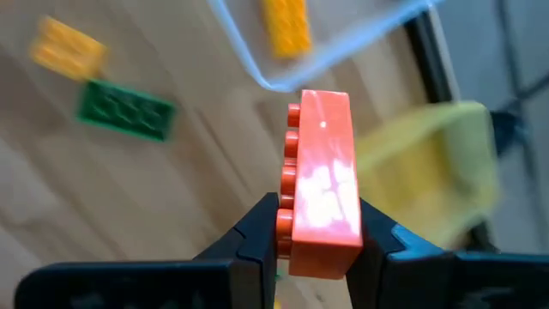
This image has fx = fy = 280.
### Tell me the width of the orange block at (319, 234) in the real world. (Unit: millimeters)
Approximately 23 mm

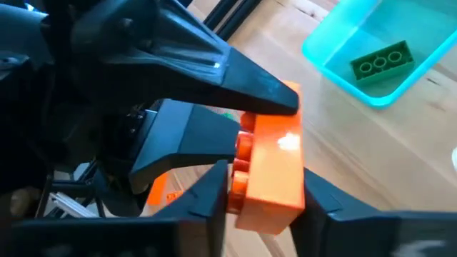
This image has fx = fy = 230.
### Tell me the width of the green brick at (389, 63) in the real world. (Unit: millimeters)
Approximately 39 mm

